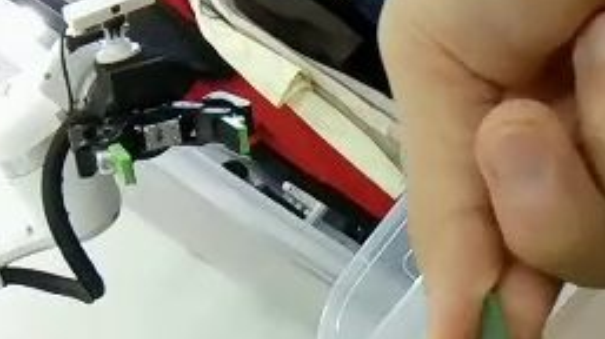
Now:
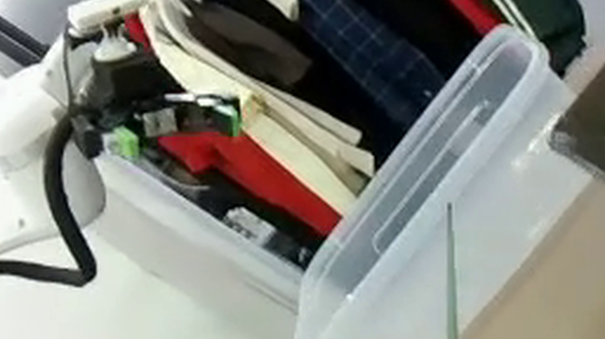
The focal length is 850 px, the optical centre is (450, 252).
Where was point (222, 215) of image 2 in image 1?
[272, 190]
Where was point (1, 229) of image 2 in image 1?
[8, 236]
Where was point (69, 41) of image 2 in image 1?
[67, 42]
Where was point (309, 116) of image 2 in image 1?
[359, 94]
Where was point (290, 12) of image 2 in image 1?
out of view
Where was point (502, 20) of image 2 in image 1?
out of view
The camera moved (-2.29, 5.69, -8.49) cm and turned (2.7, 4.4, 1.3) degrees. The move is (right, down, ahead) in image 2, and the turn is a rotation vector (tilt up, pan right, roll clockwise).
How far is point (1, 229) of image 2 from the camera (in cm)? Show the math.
In image 1: (8, 236)
Lens distortion: too large to triangulate
Depth by eye ≈ 84.3 cm
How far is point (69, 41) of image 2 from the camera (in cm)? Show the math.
In image 1: (67, 42)
Lens distortion: too large to triangulate
Depth by eye ≈ 72.0 cm
